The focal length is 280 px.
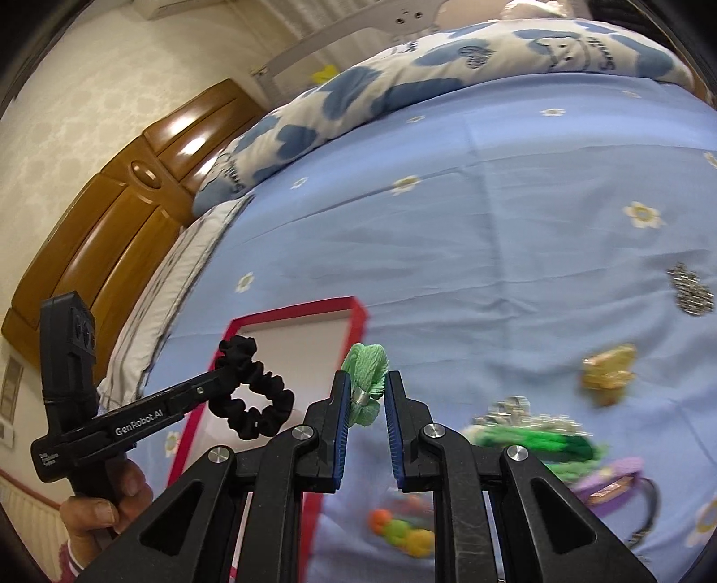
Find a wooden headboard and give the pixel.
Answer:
(112, 215)

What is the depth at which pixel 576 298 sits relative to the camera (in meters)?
0.17

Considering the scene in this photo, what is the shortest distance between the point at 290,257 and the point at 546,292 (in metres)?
0.36

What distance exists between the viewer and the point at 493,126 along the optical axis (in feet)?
1.21

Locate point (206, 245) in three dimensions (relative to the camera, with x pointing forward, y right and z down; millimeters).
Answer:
(675, -447, -178)

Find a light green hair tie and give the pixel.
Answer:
(366, 376)

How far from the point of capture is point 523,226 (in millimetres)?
236

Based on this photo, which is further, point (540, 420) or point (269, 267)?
point (269, 267)

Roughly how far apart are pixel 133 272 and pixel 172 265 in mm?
336

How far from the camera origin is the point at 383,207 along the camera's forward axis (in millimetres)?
374

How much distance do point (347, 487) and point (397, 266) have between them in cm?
22.0

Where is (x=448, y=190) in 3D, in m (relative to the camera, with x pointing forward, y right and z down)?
(0.323, 0.109, -0.152)

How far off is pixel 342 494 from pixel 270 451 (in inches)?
5.86

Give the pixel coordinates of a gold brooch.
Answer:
(609, 369)

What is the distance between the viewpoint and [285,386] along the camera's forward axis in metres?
0.27

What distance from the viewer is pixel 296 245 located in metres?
0.44

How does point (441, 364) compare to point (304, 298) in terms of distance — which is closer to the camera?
point (441, 364)

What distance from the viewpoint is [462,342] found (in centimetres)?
20.8

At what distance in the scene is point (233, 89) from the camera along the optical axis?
1.13 m

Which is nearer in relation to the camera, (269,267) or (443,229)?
(443,229)
